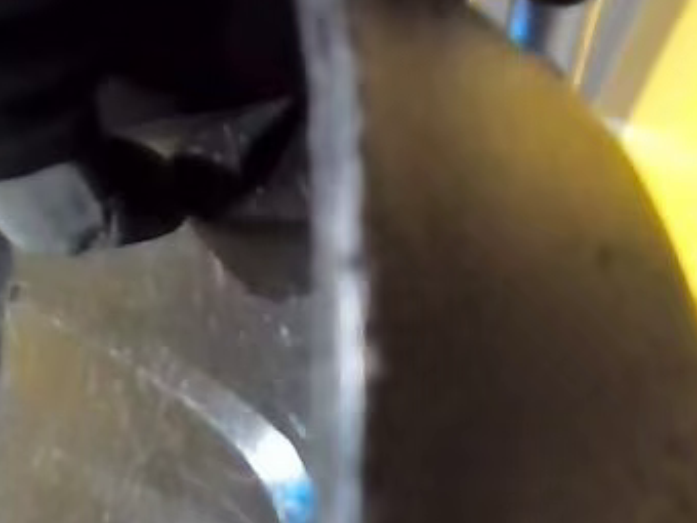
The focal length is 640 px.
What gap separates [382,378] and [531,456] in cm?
1.4

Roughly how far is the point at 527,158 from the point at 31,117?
6.6 centimetres

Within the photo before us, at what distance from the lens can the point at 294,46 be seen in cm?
10.4

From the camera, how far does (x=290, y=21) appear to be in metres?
0.105

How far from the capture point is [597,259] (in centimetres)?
7.1

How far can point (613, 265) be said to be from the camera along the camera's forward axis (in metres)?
0.073

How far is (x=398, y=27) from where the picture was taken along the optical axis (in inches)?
2.60

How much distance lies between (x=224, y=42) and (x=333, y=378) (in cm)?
6.4

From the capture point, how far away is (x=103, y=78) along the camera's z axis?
0.092m

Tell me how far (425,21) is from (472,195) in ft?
0.070

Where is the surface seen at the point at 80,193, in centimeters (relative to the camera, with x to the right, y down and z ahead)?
(-4.3, -1.1, 10.4)

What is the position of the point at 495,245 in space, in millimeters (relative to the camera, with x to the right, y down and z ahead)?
(13, -1, 59)

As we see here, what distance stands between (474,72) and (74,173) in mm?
64

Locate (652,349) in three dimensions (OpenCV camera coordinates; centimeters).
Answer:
(3.3, 1.0, 7.1)

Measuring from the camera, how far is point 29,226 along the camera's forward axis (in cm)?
10.6

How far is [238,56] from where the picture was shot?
101mm

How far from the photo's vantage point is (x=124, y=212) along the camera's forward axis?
0.359 feet

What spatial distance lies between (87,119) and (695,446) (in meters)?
0.089
